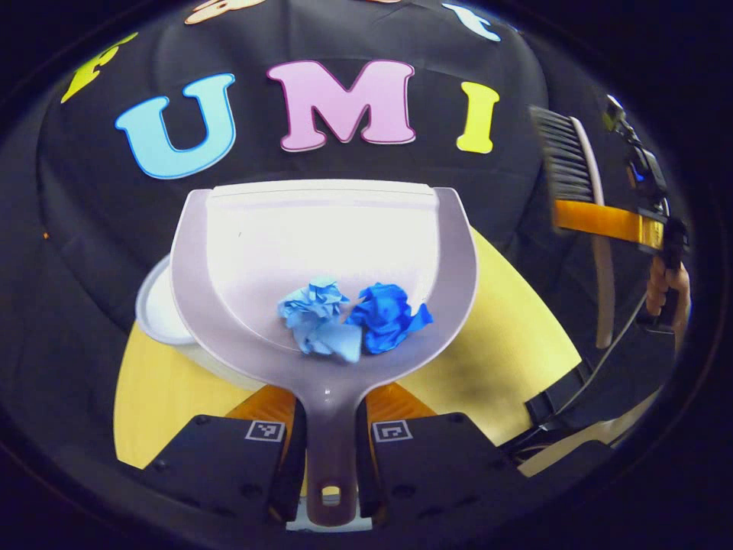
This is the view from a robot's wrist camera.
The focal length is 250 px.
Does this frame include the yellow table? Write 1 for yes and 0 for no.

1

Now find how far the grey dustpan @ column 329, row 229 is from the spot at column 363, row 232. Tell me briefly.

Around 2.5 centimetres, point to point.

